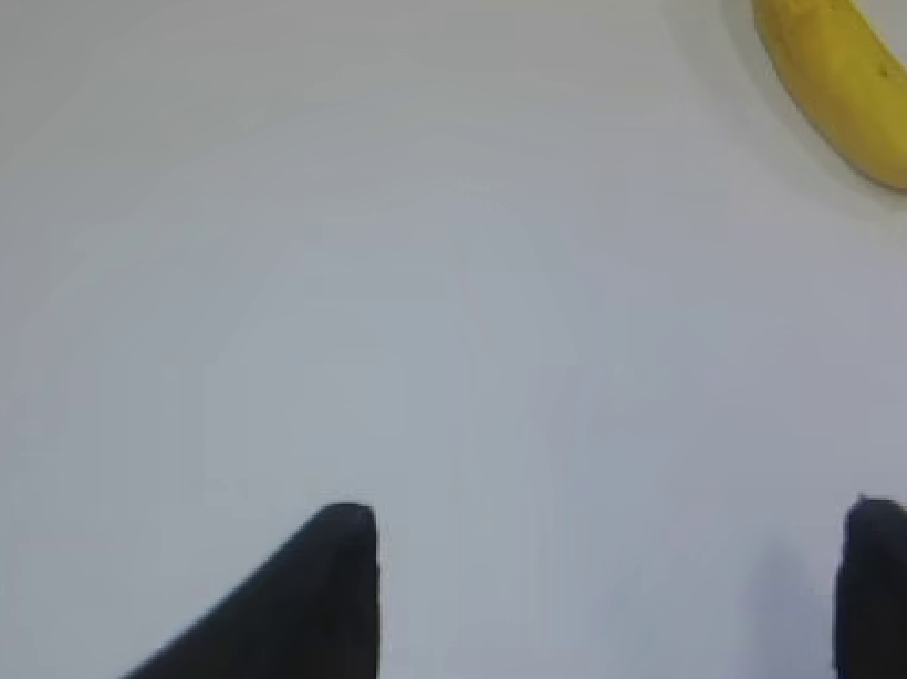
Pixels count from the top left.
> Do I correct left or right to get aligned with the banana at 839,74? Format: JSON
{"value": "right"}
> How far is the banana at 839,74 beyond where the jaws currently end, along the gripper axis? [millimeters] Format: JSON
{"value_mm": 335}
